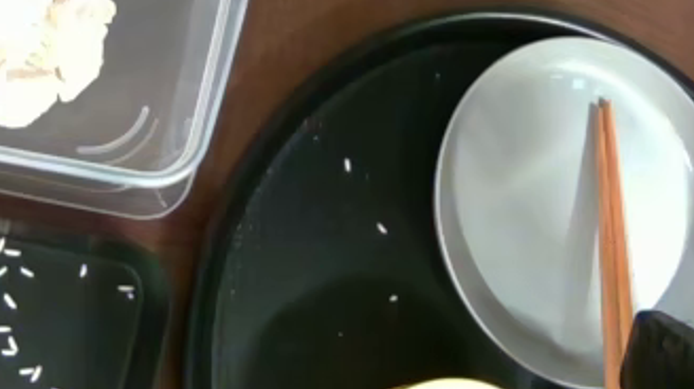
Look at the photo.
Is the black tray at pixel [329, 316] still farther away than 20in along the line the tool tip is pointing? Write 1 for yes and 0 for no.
0
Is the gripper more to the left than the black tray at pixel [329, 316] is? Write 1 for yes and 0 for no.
1
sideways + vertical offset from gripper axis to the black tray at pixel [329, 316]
right 0.7in, then down 6.6in
